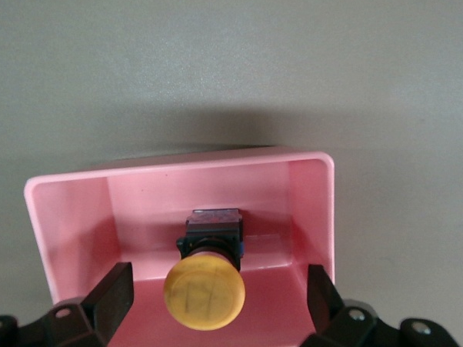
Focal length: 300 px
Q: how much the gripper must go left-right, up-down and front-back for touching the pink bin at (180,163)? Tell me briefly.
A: Move 0.020m to the left, 0.061m up and 0.011m back.
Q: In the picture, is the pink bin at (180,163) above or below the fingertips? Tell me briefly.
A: The pink bin at (180,163) appears above the fingertips in the picture.
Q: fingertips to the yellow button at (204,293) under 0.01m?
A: Nope
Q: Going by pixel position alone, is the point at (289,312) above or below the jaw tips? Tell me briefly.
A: The point at (289,312) appears below the jaw tips in the photo.
